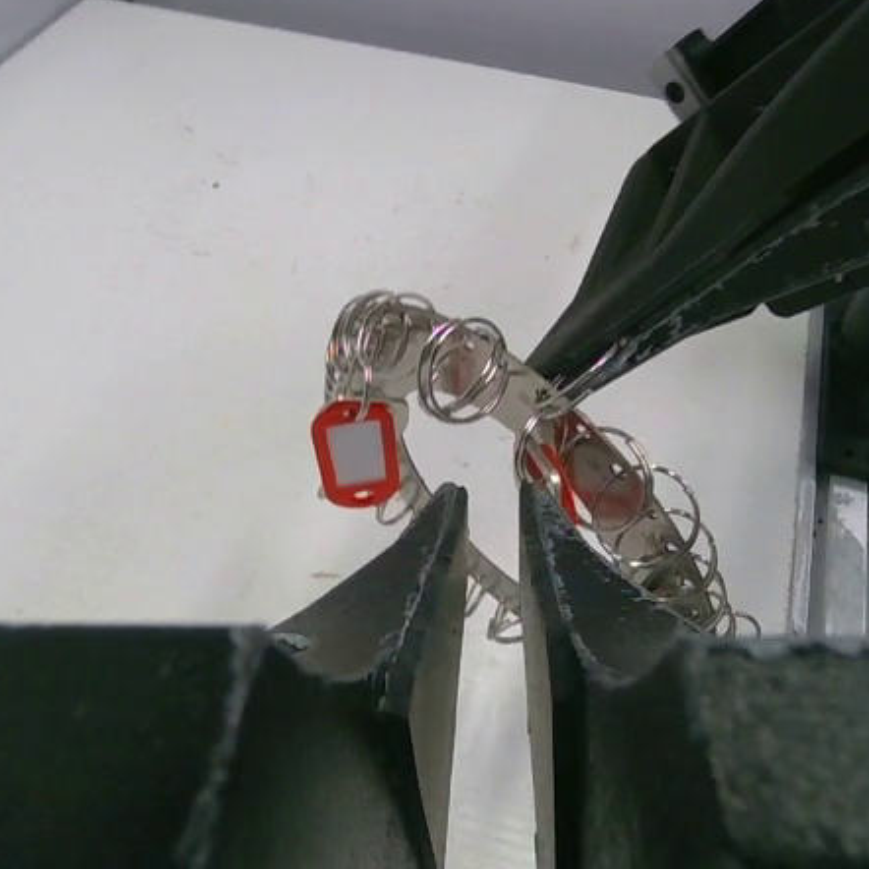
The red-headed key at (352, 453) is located 0.057 m from the end effector's fingertips.
